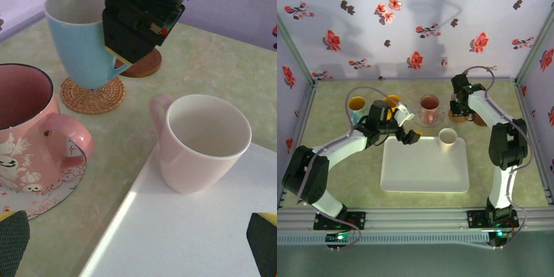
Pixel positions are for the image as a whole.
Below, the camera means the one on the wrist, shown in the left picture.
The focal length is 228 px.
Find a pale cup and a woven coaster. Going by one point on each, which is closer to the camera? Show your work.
Pale cup: pixel (203, 144), depth ~ 26.5 cm
Woven coaster: pixel (94, 97), depth ~ 37.0 cm
Depths: 26.5 < 37.0
Closer: pale cup
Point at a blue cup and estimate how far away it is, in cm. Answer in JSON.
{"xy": [79, 45], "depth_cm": 24.2}
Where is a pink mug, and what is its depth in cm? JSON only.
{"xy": [7, 133], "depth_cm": 17.8}
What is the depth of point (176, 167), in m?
0.23
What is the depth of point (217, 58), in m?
0.48
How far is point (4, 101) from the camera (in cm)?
23.8
